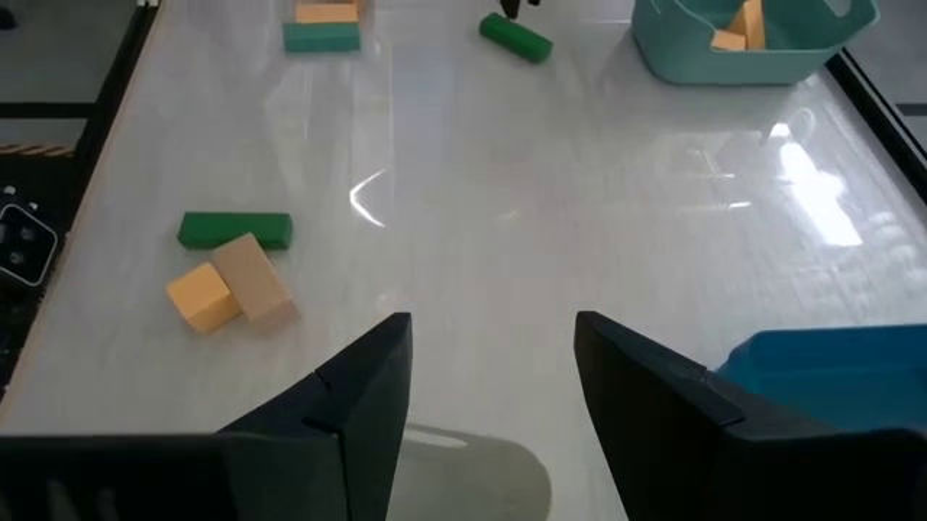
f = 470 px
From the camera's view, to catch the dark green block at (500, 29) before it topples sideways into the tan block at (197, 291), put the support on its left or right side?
left
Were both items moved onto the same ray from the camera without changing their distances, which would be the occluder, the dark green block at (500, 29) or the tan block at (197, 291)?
the tan block
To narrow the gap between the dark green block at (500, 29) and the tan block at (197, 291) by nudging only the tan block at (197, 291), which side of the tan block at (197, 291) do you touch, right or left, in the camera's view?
left
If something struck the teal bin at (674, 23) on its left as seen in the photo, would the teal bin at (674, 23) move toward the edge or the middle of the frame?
the edge
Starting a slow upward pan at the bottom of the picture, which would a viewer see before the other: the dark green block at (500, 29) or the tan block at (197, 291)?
the tan block
